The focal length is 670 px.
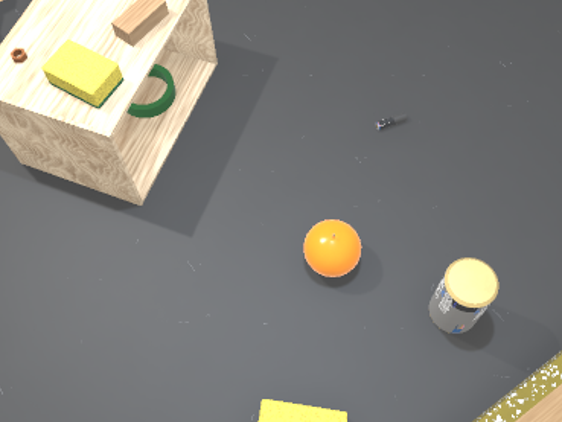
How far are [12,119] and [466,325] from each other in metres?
0.69

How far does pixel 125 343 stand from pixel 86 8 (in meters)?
0.49

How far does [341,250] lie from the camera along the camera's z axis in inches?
36.26

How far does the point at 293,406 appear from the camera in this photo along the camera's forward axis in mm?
876

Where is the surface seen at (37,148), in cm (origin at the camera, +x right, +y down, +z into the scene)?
(-36.9, -9.4, 99.1)

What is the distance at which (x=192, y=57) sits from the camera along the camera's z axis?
115.6 centimetres

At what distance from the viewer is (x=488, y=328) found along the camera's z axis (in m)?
0.94

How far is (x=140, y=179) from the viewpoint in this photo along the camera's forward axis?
1.05 metres

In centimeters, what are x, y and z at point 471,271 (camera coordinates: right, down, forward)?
(23.7, 7.6, 85.0)

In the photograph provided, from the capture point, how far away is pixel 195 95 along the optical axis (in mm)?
1121

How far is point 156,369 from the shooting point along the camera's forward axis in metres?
0.93

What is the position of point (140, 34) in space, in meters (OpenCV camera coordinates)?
(-0.197, -0.248, 0.919)

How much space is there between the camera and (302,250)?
1.00 m

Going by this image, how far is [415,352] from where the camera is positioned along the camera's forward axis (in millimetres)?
930
